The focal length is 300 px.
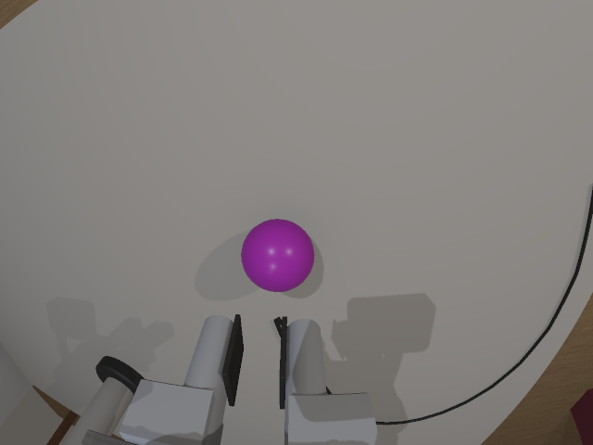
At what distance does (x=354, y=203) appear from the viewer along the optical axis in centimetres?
17.6

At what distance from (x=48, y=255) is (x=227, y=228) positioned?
0.25 metres

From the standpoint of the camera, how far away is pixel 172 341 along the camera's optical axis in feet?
0.90

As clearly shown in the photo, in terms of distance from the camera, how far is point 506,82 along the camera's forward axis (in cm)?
12.7

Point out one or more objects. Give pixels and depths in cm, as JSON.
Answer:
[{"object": "ball", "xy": [277, 255], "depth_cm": 15.5}]

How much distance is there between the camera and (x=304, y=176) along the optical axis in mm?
175

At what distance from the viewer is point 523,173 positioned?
14.7cm

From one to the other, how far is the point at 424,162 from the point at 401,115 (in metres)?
0.03

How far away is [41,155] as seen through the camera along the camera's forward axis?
0.21m

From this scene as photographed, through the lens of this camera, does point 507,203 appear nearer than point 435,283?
Yes

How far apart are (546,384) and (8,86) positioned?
2.06m

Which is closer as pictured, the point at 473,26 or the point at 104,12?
the point at 473,26

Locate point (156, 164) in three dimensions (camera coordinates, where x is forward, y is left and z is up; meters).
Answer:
(0.189, 0.096, 0.039)

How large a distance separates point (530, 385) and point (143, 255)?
0.41m

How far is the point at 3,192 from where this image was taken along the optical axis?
0.24m

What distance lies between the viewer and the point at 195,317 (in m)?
0.25

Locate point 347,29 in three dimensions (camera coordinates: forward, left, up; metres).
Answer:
(0.134, -0.027, 0.101)

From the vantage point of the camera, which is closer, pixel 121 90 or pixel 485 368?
pixel 121 90
